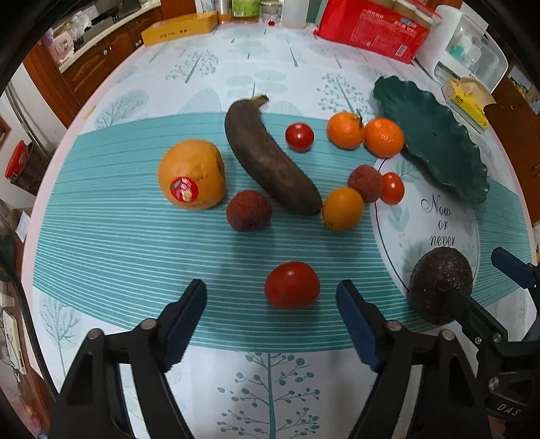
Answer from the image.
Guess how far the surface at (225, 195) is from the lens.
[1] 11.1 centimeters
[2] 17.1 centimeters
2
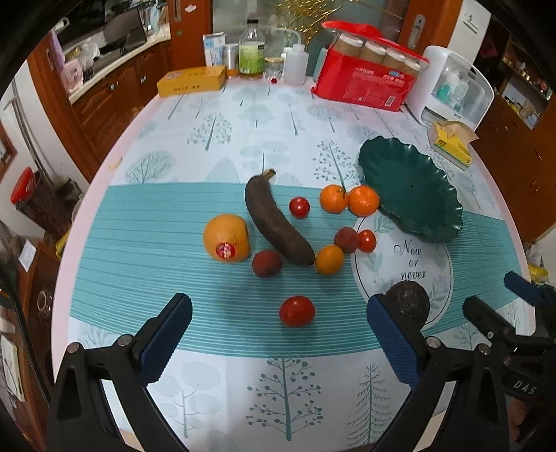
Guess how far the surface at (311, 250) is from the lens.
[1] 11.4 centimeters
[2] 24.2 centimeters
2
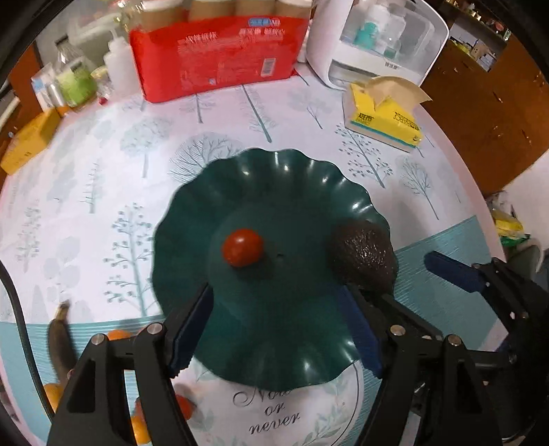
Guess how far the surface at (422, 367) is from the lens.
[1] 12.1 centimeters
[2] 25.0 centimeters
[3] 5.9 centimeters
3
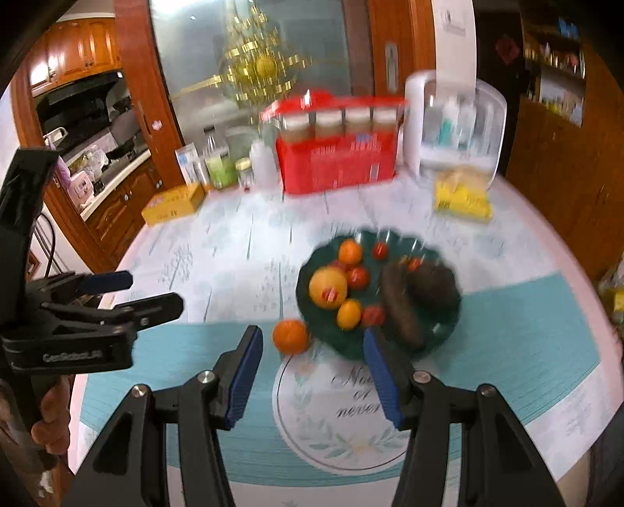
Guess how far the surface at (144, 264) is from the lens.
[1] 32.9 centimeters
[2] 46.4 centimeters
2
